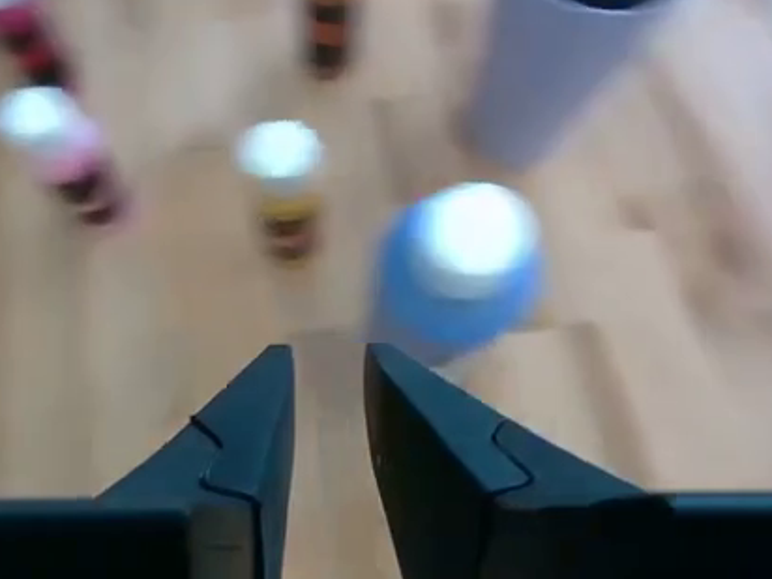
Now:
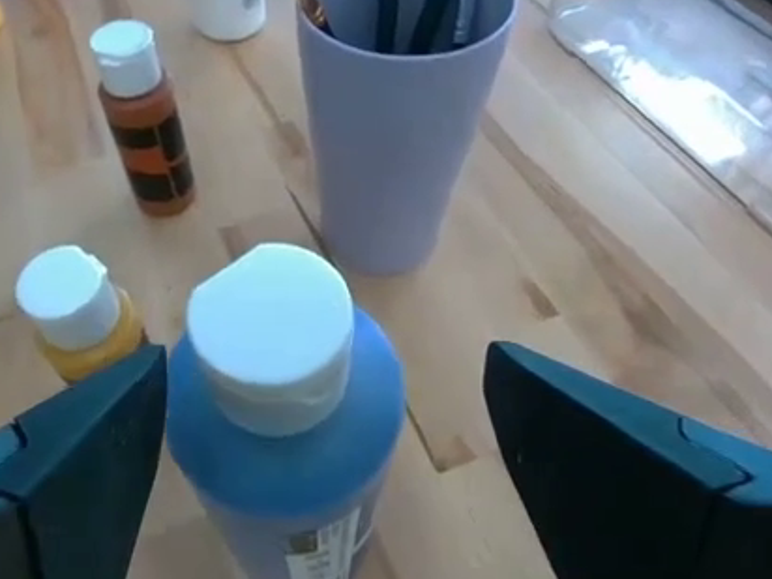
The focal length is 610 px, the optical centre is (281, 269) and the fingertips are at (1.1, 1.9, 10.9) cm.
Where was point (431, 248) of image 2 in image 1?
[556, 152]
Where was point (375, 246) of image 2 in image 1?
[509, 143]
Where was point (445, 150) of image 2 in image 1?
[592, 84]
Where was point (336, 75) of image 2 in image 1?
[522, 13]
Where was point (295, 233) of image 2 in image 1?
[438, 112]
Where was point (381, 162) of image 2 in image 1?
[537, 84]
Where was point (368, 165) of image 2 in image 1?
[525, 84]
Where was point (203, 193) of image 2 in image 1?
[362, 63]
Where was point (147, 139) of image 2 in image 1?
[332, 16]
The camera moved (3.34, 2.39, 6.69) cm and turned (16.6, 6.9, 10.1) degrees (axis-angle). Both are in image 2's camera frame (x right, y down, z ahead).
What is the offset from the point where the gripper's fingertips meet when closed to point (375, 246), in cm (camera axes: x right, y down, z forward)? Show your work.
Same point in image 1: (509, 143)
Lens distortion: small
Without the rotation = (509, 143) rotated by (-16.6, -6.9, -10.1) degrees = (415, 293)
Shift in y = 293 − 246 = 47 px
Pixels from centre = 293 − 269 = 24 px
Depth = (focal length × move down − pixels from centre × move ahead) ÷ shift = (610 × 2.39 − 24 × 6.69) ÷ 47 = (1457.9 − 160.56) ÷ 47 = 1297.34 ÷ 47 = 27.6 cm
Right of the camera = (x − centre x) × depth ÷ focal length = (375 − 281) × 27.6 ÷ 610 = 4.3 cm
Down from the camera = (y − centre y) × depth ÷ focal length = (246 − 269) × 27.6 ÷ 610 = -1.0 cm
From the fingertips = (right, down, depth) − fingertips = (4.3, -1.0, 27.6) − (1.1, 1.9, 10.9) = (3.2, -2.9, 16.7) cm
Between the fingers? no
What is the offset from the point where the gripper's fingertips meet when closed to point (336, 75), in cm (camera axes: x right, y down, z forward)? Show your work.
Same point in image 1: (522, 13)
Lens distortion: small
Without the rotation = (522, 13) rotated by (-16.6, -6.9, -10.1) degrees = (397, 180)
Shift in y = 180 − 75 = 105 px
Pixels from centre = 180 − 269 = -89 px
Depth = (focal length × move down − pixels from centre × move ahead) ÷ shift = (610 × 2.39 − (-89) × 6.69) ÷ 105 = (1457.9 − (-595.41)) ÷ 105 = 2053.31 ÷ 105 = 19.6 cm
Right of the camera = (x − centre x) × depth ÷ focal length = (336 − 281) × 19.6 ÷ 610 = 1.8 cm
Down from the camera = (y − centre y) × depth ÷ focal length = (75 − 269) × 19.6 ÷ 610 = -6.2 cm
From the fingertips = (right, down, depth) − fingertips = (1.8, -6.2, 19.6) − (1.1, 1.9, 10.9) = (0.7, -8.1, 8.7) cm
Between the fingers? no
